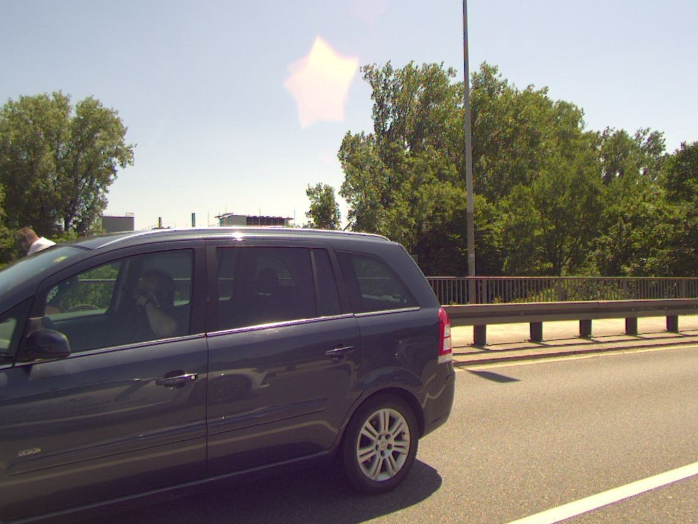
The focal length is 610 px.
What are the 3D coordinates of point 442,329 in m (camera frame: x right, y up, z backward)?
(0.63, -0.44, -4.20)

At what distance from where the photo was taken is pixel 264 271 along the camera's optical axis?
11.5ft

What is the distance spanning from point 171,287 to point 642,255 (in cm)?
3491

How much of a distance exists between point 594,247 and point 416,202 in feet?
46.9

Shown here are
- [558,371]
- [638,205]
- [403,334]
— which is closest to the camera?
[403,334]

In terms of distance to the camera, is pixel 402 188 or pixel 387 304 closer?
pixel 387 304

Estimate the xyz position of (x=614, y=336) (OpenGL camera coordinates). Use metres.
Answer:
(4.65, -1.26, -11.15)

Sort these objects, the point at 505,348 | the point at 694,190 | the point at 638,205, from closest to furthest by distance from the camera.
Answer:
the point at 505,348
the point at 694,190
the point at 638,205

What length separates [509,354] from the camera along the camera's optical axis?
9.16 m

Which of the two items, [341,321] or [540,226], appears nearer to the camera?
[341,321]

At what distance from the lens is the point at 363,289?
389 centimetres

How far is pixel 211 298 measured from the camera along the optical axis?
3.51 meters

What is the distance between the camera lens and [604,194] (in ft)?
151

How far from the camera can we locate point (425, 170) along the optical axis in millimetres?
44825

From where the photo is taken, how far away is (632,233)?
36.1m

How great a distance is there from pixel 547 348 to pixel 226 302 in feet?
23.6

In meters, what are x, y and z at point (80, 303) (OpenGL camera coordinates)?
(-1.31, -0.19, -2.86)

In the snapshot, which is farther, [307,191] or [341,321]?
[307,191]

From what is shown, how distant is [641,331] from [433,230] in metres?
43.5

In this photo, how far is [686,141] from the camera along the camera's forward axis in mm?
33726

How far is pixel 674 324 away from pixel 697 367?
189 inches

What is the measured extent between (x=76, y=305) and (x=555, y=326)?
10731mm

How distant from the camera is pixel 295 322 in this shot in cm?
359
